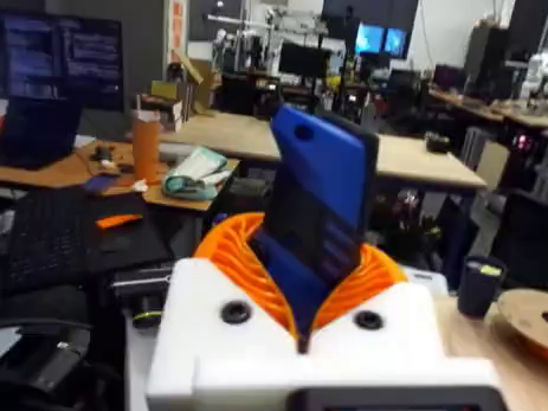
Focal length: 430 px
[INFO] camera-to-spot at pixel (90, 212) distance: 101 cm
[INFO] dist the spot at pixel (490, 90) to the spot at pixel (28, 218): 577 cm
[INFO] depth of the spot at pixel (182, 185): 153 cm
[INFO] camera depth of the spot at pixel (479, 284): 80 cm
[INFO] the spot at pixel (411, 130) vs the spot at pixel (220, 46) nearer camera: The spot at pixel (220, 46)
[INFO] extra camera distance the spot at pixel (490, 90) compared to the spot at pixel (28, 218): 447 cm
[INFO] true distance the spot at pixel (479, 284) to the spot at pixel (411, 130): 496 cm
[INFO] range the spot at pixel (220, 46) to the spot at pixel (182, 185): 358 cm
